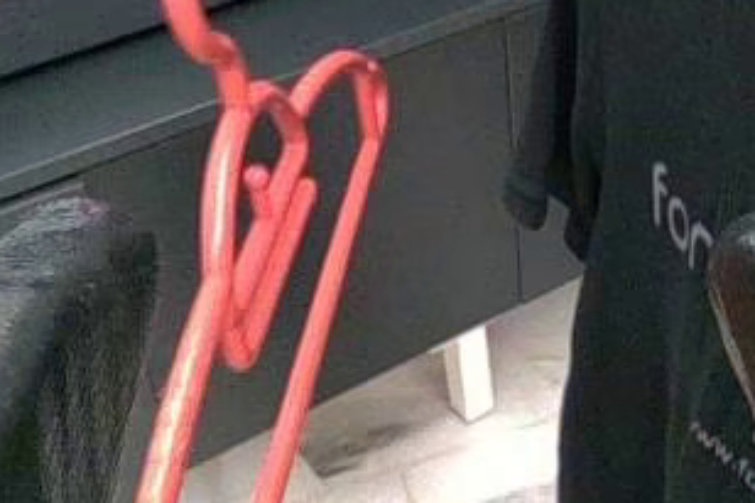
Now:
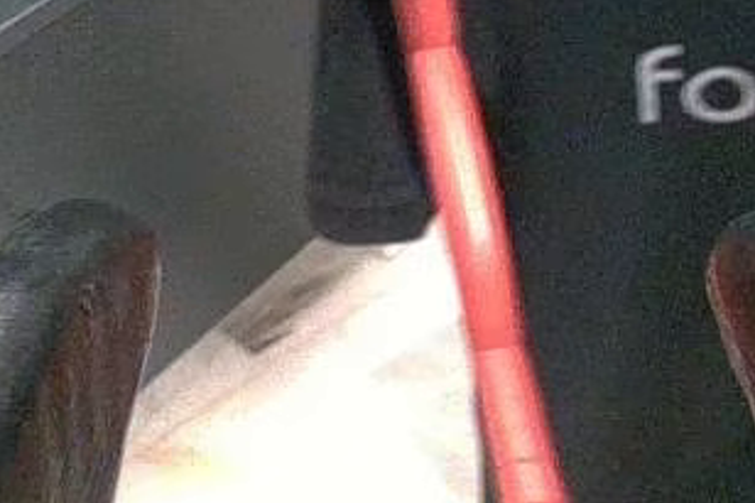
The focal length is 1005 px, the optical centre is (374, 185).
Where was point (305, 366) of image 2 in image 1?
[362, 498]
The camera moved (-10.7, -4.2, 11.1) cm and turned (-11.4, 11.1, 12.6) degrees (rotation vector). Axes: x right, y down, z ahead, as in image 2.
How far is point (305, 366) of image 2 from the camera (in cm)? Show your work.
Match in image 1: (362, 498)
Lens distortion: small
With the camera's turn undone = (362, 498) rotated by (11.4, -11.1, -12.6) degrees = (216, 309)
Shift in x = 216 - 305 = -89 px
Pixels from centre = 216 - 374 = -158 px
Depth = (focal length × move right - pixels from centre × move ahead) / shift = (1005 × (-10.7) - (-158) × 11.1) / (-89) = (-10753.5 - (-1753.8)) / (-89) = -8999.7 / (-89) = 101.1 cm
